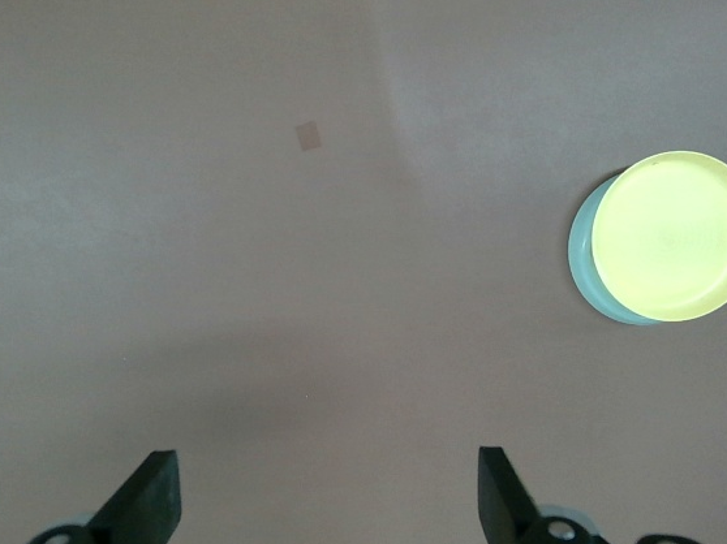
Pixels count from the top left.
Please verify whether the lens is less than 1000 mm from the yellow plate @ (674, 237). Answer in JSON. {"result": true}
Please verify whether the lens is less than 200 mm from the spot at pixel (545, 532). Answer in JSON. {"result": true}
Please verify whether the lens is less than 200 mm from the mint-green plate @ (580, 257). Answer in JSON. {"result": false}
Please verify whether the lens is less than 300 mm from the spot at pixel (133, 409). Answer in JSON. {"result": false}
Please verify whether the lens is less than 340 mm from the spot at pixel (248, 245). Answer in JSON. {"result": false}
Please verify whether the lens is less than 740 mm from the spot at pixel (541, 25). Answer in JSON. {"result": true}
